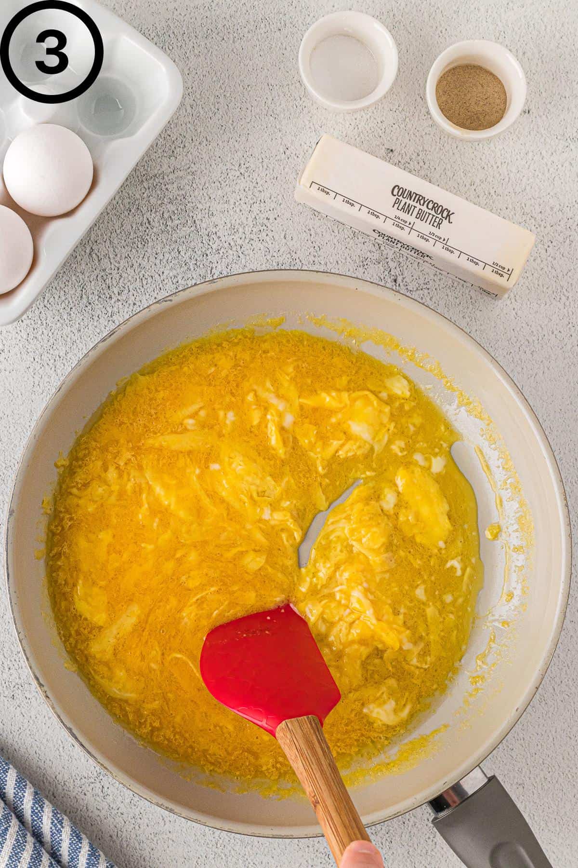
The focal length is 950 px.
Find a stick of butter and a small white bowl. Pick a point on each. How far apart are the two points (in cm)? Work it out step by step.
Stick of butter: pixel (414, 215), depth ≈ 48.6 cm
Small white bowl: pixel (490, 62), depth ≈ 49.8 cm
Gap in the image plane ≈ 9.2 cm
Depth gap = 49.8 - 48.6 = 1.2 cm
Total distance = √(gap in the image plane² + depth gap²) = √(9.2² + 1.2²) = 9.3 cm
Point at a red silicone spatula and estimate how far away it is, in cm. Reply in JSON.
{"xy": [286, 705], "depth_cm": 43.1}
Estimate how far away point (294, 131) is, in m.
0.511
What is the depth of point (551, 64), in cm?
51.6
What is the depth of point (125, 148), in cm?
47.3
